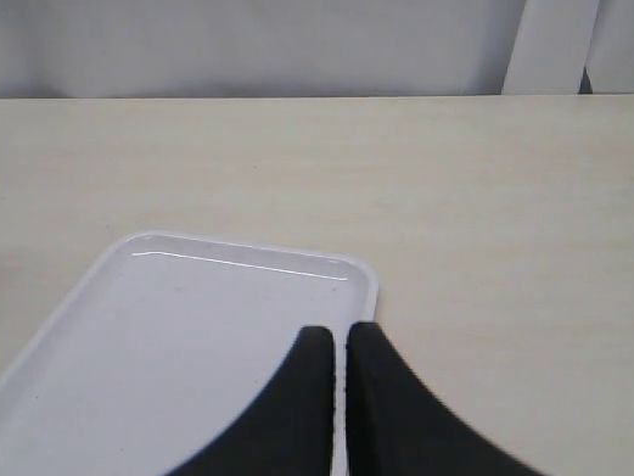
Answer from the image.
Q: Distance from camera: which is greater, the spot at (24, 429) or the spot at (239, 12)? Return JSON.
A: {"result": "spot at (239, 12)"}
Q: Say which is nearer to the lens: the spot at (240, 0) or the spot at (13, 273). Return JSON.
A: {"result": "spot at (13, 273)"}
Q: depth check: the spot at (273, 33) vs the spot at (124, 341), which is farther
Return JSON.
A: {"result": "spot at (273, 33)"}
